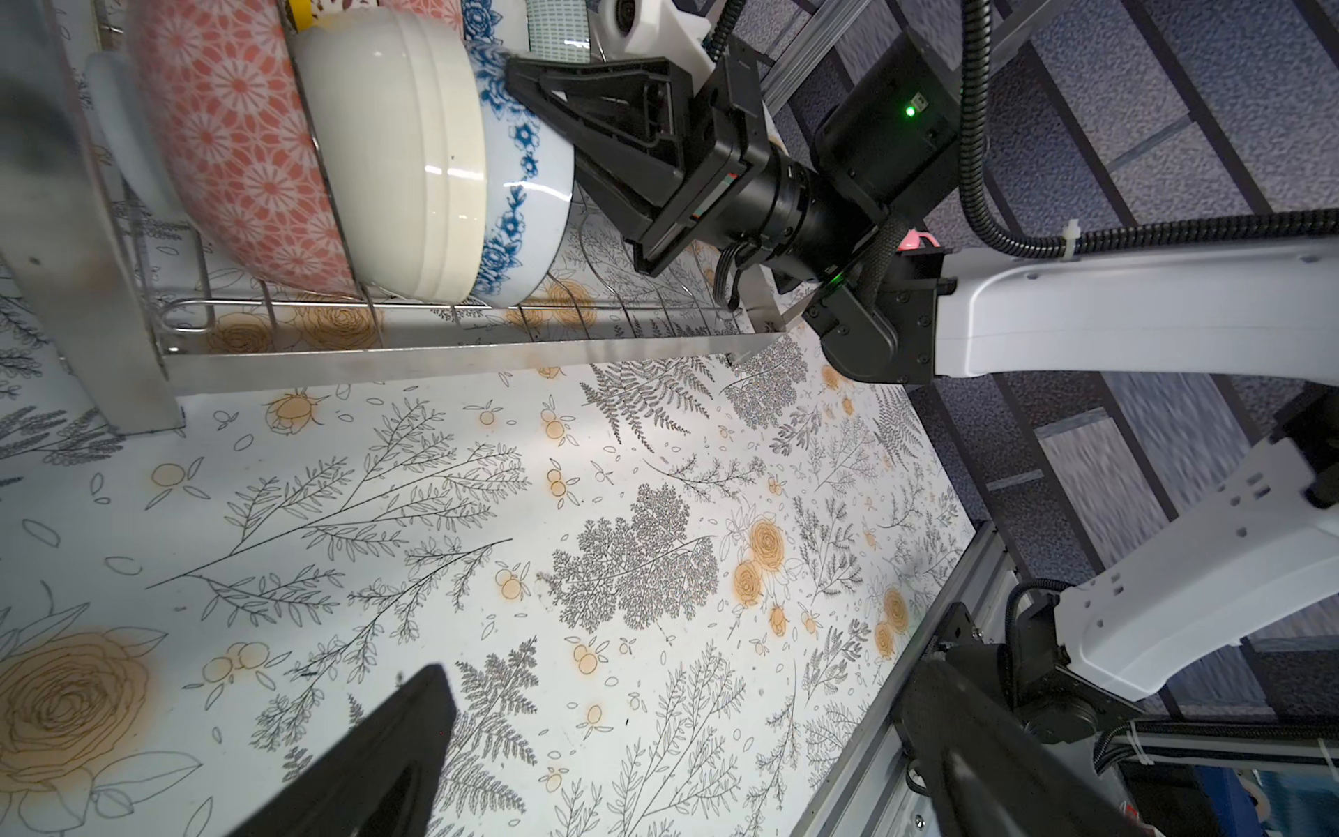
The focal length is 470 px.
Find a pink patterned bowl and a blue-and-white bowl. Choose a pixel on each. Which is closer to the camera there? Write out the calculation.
Pink patterned bowl: pixel (216, 77), depth ≈ 13.9 cm
Blue-and-white bowl: pixel (527, 152), depth ≈ 19.7 cm
Comparison: 13.9 < 19.7
Answer: pink patterned bowl
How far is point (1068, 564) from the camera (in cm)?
64.4
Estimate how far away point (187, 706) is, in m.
0.174
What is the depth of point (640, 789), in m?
0.262
